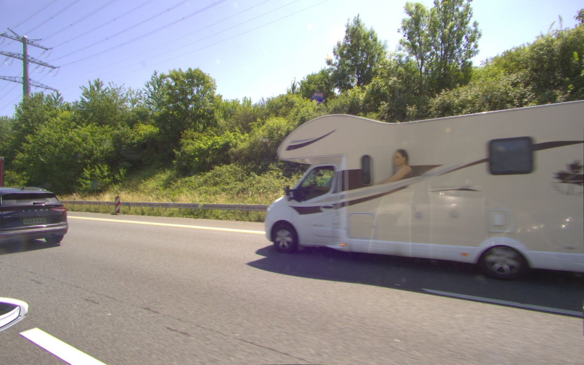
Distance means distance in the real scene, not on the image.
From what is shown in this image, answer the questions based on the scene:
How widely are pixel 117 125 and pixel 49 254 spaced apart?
35.9m

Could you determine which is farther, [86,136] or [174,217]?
[86,136]

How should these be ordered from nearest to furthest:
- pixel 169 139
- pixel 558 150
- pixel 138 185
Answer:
pixel 558 150, pixel 138 185, pixel 169 139

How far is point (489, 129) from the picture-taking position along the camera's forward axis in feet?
16.4

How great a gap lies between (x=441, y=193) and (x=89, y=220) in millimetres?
16291

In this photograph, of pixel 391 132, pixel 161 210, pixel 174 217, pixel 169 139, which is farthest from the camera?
pixel 169 139

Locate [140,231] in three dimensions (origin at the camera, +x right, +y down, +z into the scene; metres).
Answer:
(-5.56, 1.54, 10.97)

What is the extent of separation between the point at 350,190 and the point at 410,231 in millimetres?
1433

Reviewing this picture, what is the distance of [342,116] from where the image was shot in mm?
6269

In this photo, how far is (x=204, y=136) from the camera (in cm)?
2808

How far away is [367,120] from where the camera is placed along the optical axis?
600 centimetres

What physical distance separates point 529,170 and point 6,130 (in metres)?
77.5

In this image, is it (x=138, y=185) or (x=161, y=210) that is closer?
(x=161, y=210)

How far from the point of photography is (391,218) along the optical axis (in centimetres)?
577

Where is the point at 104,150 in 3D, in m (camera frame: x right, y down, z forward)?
(-19.73, -3.77, 31.43)

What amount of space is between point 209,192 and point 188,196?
6.64 feet

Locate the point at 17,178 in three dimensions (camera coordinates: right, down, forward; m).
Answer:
(-36.43, -1.25, 39.57)

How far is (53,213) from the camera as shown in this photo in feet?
26.1

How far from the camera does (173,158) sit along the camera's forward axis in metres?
30.8

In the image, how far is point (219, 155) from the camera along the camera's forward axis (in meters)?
24.7

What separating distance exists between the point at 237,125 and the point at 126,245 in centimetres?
2247

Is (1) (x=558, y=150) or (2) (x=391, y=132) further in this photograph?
(2) (x=391, y=132)

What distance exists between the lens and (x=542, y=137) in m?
4.60
